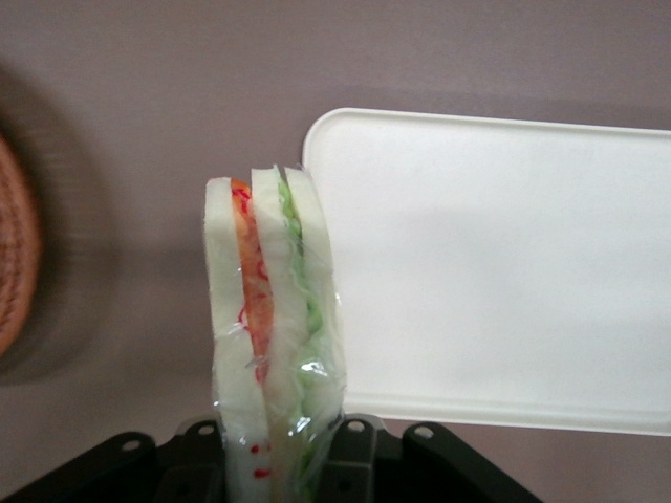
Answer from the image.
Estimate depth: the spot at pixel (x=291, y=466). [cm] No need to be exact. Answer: 11 cm
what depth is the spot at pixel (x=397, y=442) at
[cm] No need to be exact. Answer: 12 cm
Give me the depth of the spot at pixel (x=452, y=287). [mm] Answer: 349 mm
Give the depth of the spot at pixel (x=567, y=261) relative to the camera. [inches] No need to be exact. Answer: 14 in
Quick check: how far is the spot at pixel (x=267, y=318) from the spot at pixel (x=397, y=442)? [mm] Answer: 52 mm
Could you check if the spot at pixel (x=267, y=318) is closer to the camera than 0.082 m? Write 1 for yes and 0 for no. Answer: 0
